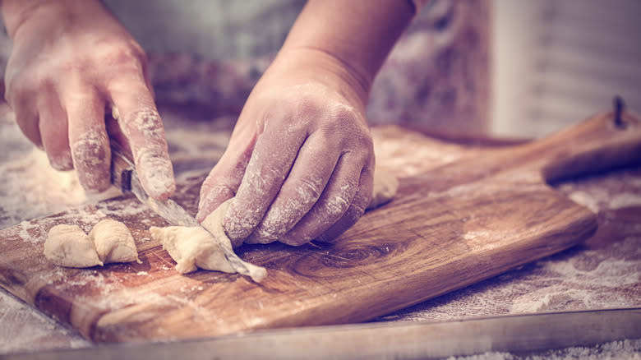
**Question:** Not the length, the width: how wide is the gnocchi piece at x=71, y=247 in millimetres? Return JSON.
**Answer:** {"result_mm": 23}

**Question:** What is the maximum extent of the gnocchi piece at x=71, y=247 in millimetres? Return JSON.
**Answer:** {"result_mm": 33}

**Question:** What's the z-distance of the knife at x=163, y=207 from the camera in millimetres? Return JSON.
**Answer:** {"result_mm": 400}

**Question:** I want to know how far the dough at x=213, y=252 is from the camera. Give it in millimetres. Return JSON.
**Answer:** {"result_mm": 353}

